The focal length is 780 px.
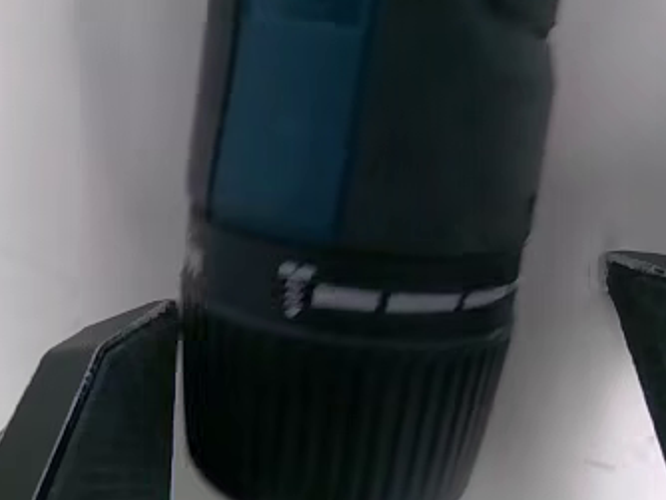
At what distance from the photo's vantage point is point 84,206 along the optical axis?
4.64 inches

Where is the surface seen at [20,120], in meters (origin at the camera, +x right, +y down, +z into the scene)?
(-0.047, -0.019, 0.117)

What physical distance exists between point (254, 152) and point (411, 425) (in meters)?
0.034

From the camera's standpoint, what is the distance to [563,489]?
0.109m

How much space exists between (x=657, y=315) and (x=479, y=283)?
0.023 metres

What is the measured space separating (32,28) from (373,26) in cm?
6.3

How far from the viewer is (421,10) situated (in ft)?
0.247

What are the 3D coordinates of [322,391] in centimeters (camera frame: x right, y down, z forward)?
(-0.1, 1.5, 8.4)

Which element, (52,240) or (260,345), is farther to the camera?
(52,240)

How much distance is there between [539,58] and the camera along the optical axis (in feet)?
0.274

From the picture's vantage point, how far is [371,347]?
82 mm

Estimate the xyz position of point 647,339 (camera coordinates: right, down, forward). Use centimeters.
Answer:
(3.7, 1.1, 9.2)

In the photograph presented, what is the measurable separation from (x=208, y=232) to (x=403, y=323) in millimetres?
24

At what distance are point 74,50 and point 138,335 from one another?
1.83 inches

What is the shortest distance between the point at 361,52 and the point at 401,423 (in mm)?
40

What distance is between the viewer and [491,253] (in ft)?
0.271

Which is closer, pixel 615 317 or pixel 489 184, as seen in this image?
pixel 489 184

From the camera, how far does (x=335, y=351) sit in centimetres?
8.2

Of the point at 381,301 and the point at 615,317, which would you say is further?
the point at 615,317

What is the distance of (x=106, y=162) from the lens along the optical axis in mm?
115

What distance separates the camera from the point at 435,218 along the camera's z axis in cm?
7.9
